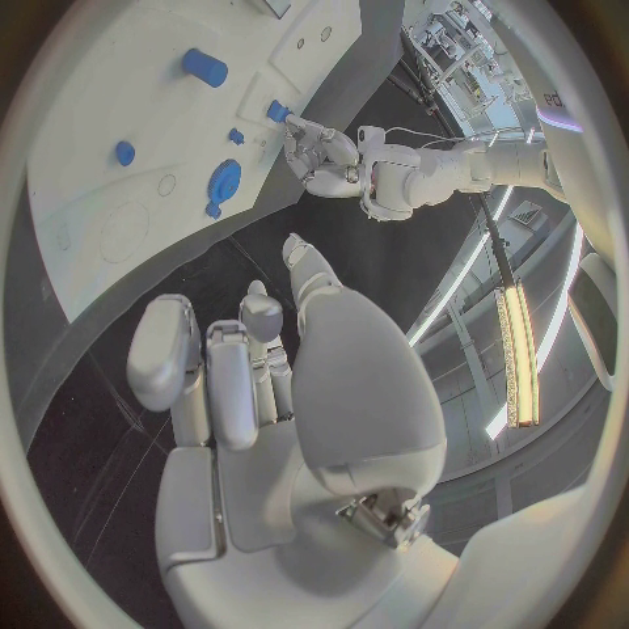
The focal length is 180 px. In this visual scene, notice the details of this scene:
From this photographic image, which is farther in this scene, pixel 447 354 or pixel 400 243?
pixel 447 354

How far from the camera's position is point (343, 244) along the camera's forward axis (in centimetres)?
106.8

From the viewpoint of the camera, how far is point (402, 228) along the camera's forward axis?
1.03 m

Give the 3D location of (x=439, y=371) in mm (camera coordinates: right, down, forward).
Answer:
(2114, 744, 2343)

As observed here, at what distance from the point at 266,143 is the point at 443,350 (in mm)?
3198

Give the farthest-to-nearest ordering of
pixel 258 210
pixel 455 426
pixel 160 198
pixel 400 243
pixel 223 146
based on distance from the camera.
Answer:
1. pixel 455 426
2. pixel 400 243
3. pixel 258 210
4. pixel 223 146
5. pixel 160 198

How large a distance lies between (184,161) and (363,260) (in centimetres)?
108.7

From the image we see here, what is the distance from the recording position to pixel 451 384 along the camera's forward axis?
224.1 centimetres

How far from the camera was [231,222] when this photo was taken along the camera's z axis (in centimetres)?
36.2

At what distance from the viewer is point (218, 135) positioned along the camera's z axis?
158mm

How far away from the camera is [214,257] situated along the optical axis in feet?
2.29

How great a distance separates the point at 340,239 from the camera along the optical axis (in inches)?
41.61

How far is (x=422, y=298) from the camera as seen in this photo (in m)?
1.17

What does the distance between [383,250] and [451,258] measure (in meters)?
0.61

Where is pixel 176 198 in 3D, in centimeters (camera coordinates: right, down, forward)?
(-16.8, -11.7, 16.8)

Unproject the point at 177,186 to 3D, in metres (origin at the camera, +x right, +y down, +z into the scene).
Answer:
(-0.159, -0.124, 0.158)

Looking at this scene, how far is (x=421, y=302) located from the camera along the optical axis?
3.882 feet

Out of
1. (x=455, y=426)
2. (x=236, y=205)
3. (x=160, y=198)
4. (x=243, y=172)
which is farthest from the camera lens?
(x=455, y=426)

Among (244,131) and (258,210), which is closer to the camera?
(244,131)

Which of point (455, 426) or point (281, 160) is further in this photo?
point (455, 426)

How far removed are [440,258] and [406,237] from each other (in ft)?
1.12

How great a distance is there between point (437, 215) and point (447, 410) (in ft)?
8.40

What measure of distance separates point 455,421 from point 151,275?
343.8 cm
